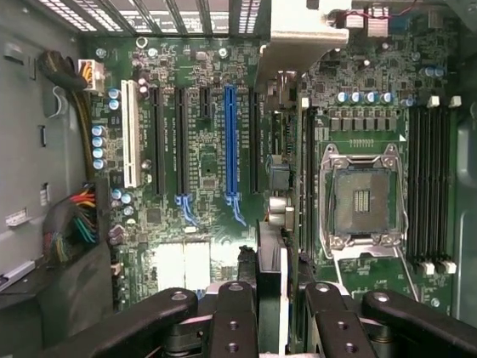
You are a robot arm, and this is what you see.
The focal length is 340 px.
### Guess how far the empty CPU socket is from the lens. (in inches) Leave out the unit.
11.8

### Judging by the image, how wide do you think the empty CPU socket is? (in inches) Leave out the unit.
3.1

### Based on this photo, what's the distance between the empty CPU socket at column 360, row 196 and the motherboard at column 198, row 230? (in inches) Leave out the unit.
5.7

